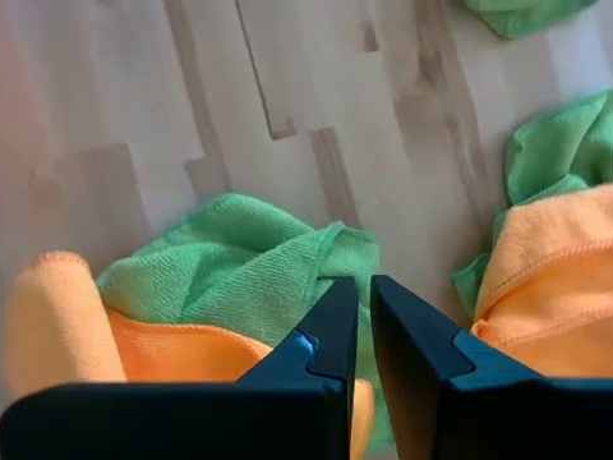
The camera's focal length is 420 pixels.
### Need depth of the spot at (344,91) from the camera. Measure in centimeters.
About 27.8 cm.

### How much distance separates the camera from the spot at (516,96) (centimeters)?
Roughly 29.3 cm.

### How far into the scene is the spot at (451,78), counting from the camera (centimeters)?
Estimated at 28.7 cm.

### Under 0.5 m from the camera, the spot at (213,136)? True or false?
True.

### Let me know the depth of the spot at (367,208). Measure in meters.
0.281 m, roughly.

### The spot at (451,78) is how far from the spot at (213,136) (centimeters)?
About 17.0 cm apart.

